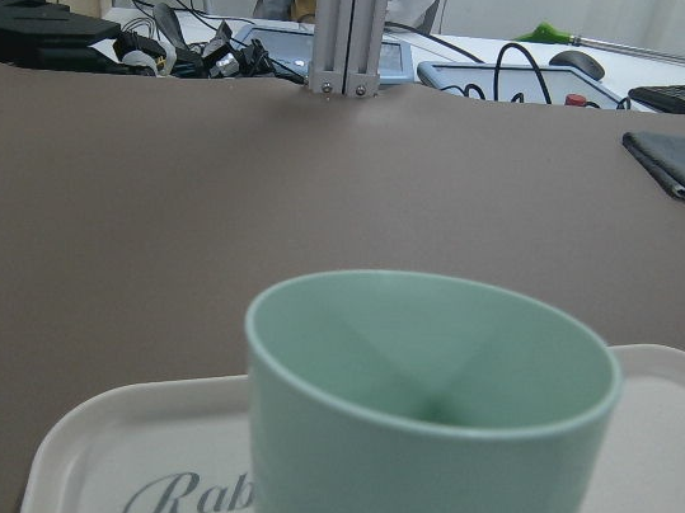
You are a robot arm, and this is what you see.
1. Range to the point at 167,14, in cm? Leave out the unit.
88
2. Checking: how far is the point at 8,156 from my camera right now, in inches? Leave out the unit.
16
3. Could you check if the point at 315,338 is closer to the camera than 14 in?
yep
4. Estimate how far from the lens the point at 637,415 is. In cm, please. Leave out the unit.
27
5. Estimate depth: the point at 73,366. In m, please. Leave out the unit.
0.26
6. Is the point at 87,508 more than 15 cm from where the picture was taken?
yep
